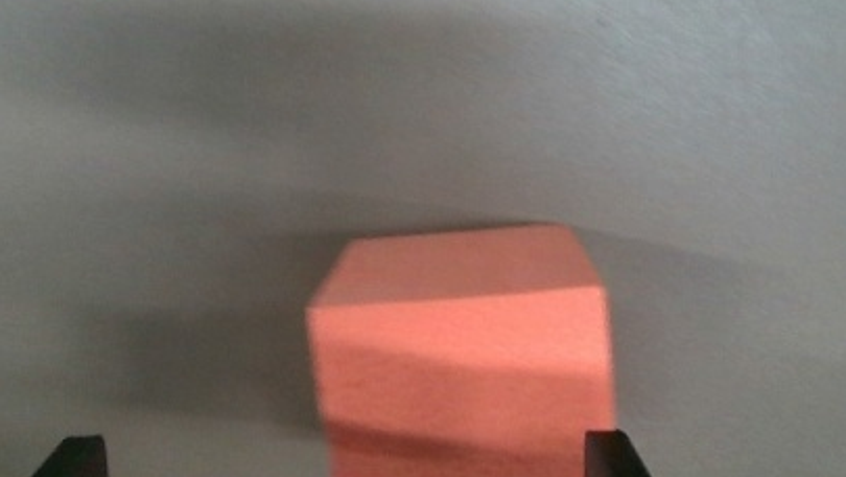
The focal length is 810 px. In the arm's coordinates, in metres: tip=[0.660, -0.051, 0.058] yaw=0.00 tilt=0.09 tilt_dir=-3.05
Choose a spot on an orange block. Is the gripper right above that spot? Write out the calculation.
Orange block: pixel (460, 344)
Where the gripper would land: (349, 438)
Gap right in the image ~ 0.023 m
Gap up in the image ~ 0.021 m
Image right, in the arm's axes = (cos(yaw), sin(yaw)) = (cos(0.00), sin(0.00)) = (1.000, 0.000)
Image up, in the arm's axes = (-sin(yaw), cos(yaw)) = (0.000, 1.000)
Move = gap right * image right + gap up * image up = 0.023 * (1.000, 0.000) + 0.021 * (0.000, 1.000) = (0.023, 0.021) m
New position = tip + move = (0.660, -0.051) + (0.023, 0.021) = (0.683, -0.030) m
Distance to move = sqrt(0.023**2 + 0.021**2) = 0.031 m
Lined up (within 0.02 m)? 0.031 >= 0.02, so no
